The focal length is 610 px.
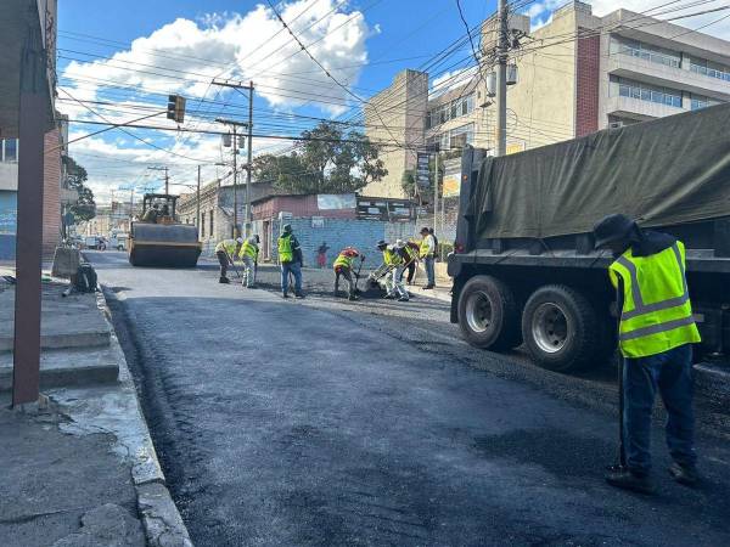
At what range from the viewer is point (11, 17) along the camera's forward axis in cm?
513

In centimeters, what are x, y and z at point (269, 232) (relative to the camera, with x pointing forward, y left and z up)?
(3706, 576, 246)

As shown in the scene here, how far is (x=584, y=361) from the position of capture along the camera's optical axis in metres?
6.54

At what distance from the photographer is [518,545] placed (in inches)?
119

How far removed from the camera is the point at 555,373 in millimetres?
6801

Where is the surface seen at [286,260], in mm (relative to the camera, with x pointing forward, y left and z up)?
(14289, 1826, 297)

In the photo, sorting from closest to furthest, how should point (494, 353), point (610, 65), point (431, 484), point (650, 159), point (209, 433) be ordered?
1. point (431, 484)
2. point (209, 433)
3. point (650, 159)
4. point (494, 353)
5. point (610, 65)

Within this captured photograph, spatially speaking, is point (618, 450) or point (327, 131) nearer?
point (618, 450)

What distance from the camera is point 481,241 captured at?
824 cm

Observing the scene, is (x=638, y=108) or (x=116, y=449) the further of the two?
(x=638, y=108)

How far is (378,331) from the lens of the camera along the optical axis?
9234mm

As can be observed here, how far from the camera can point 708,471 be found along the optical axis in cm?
404

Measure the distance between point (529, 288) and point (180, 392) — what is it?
437 cm

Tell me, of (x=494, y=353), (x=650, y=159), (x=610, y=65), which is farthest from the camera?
(x=610, y=65)

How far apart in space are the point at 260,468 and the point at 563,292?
4.11 m

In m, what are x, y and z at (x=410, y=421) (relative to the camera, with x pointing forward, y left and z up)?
(4.98, -0.37, -1.20)

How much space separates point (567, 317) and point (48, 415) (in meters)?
5.00

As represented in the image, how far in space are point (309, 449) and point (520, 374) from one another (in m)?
3.16

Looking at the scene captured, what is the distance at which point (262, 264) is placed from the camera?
112ft

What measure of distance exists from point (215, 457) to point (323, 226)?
1143 inches

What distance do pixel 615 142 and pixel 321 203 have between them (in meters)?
30.2

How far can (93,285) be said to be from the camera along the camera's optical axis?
12.4m
